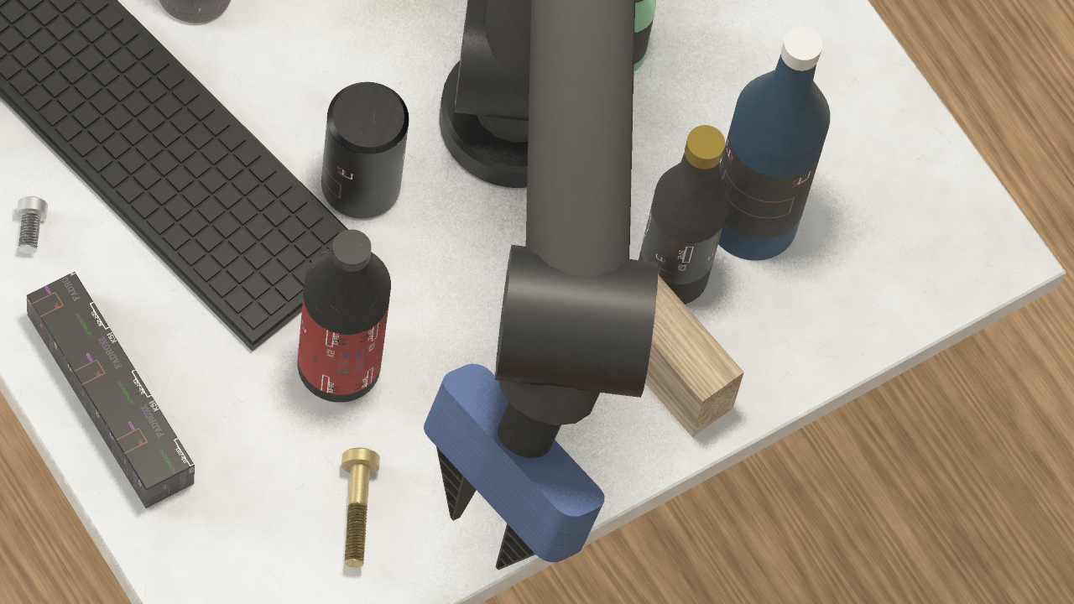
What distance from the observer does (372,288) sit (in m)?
3.439

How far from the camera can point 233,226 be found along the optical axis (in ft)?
11.893

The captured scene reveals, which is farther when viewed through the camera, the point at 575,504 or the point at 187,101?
the point at 187,101

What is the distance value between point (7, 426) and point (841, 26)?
1055 millimetres

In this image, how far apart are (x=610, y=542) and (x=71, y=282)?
0.968 meters

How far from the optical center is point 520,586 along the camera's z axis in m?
4.358

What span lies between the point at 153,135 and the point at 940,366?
3.716ft

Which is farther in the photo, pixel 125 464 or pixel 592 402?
pixel 125 464

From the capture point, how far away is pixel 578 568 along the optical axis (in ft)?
14.342

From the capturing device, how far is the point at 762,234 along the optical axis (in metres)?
3.628

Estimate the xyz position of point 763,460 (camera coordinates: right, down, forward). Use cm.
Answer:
(22.7, 15.8, 444.0)

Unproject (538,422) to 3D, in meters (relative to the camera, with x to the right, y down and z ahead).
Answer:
(0.001, 0.087, 3.193)

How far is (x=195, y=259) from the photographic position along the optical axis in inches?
142.07

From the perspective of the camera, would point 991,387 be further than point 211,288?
Yes

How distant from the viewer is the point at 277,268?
3.612 meters

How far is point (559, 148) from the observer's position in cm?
312.0

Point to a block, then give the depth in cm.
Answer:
[689, 366], 354.7 cm

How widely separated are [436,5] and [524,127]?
0.566 feet
